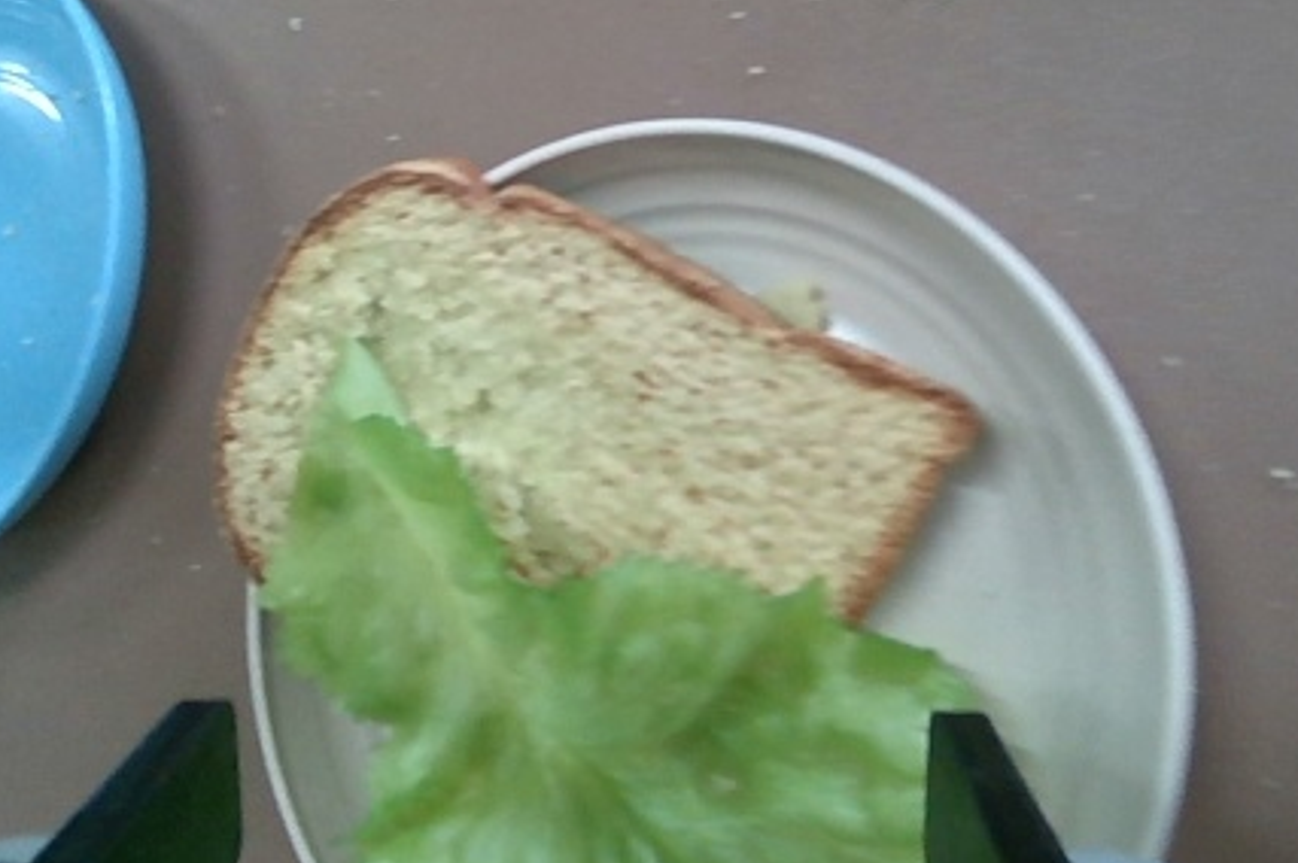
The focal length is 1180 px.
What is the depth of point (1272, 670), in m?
0.210
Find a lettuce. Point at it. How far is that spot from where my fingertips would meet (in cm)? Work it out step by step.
Where the fingertips would meet: at (593, 737), depth ≈ 16.4 cm
Lettuce: at (652, 767), depth ≈ 19.2 cm
Forward = object depth - fingertip depth = 19.2 - 16.4 = 2.8 cm
Right of the fingertips ≈ 0.8 cm
Down from the fingertips ≈ 1.5 cm
Total distance = √(forward² + right² + down²) = √(2.8² + 0.8² + 1.5²) = 3.3 cm
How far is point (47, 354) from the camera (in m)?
0.339
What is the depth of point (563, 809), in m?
0.188
